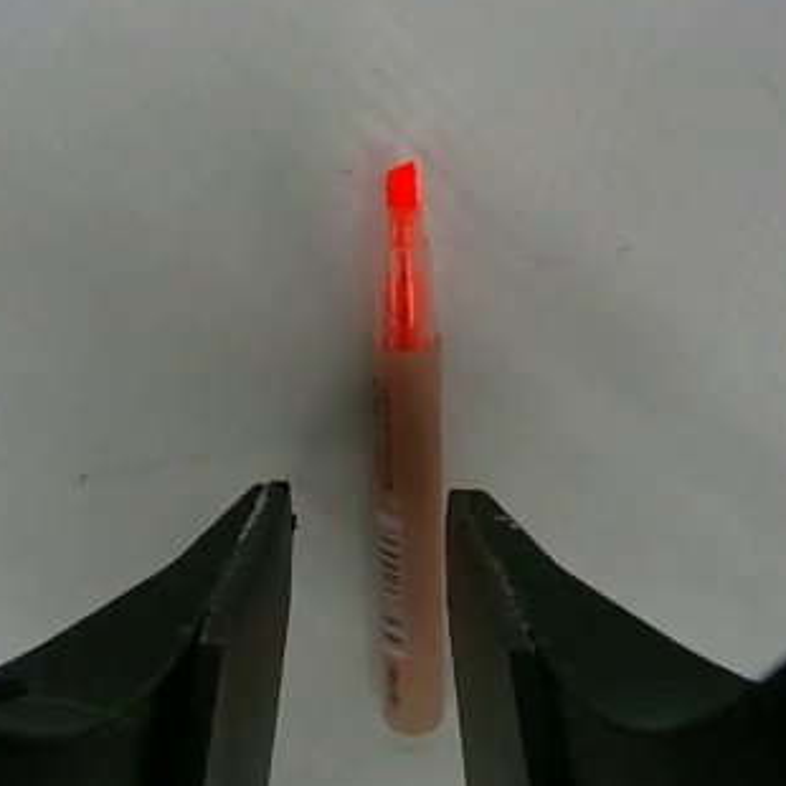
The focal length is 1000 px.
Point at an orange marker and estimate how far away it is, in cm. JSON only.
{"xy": [412, 500], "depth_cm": 16.1}
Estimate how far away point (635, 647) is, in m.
0.09
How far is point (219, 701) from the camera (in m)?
0.08
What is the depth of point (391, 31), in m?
0.13
